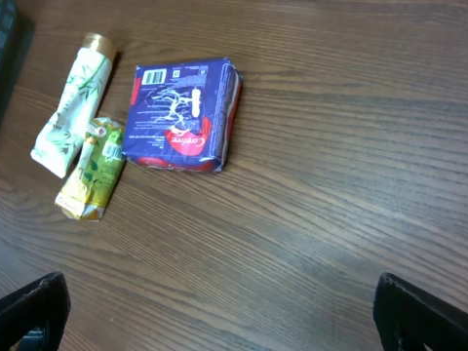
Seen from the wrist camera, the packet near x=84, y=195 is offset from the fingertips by seventeen centimetres to the left.
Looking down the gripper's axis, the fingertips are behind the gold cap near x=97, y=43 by forty-one centimetres.
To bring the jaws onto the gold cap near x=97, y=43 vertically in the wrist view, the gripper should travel five centimetres up.
